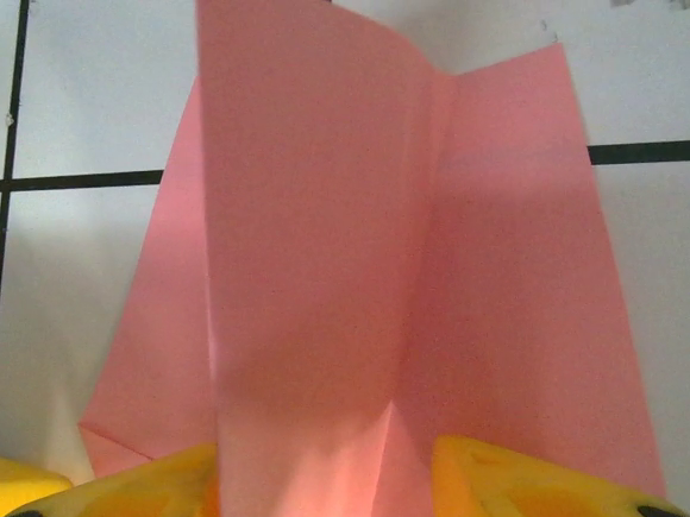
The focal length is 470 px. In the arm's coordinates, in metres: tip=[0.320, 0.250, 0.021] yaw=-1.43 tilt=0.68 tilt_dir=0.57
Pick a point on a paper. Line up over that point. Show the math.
Paper: at (390, 220)
Spot straight below the gripper: (333, 463)
Offset right in the image ≈ 0.014 m
Offset up in the image ≈ 0.049 m
Image right, in the arm's axes = (cos(yaw), sin(yaw)) = (cos(-1.43), sin(-1.43)) = (0.140, -0.990)
Image up, in the arm's axes = (-sin(yaw), cos(yaw)) = (0.990, 0.140)
Move = offset right × image right + offset up × image up = 0.014 × (0.140, -0.990) + 0.049 × (0.990, 0.140) = (0.050, -0.007) m
Goal = tip + move = (0.320, 0.250) + (0.050, -0.007) = (0.370, 0.243) m
Length of the move = √(0.050² + (-0.007)²) = 0.050 m
Lined up before moving (within 0.02 m)? 0.050 ≥ 0.02, so no
